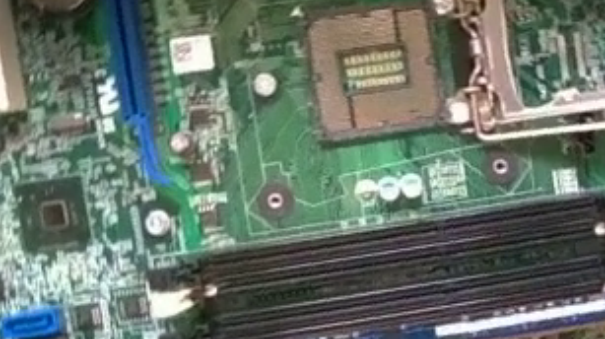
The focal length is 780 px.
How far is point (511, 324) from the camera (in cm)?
23.0
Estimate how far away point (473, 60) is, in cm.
25.5
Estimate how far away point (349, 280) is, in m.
0.253
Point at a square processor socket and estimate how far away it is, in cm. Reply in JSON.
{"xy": [373, 64], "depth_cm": 25.4}
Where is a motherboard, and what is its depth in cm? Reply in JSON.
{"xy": [229, 50], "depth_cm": 25.3}
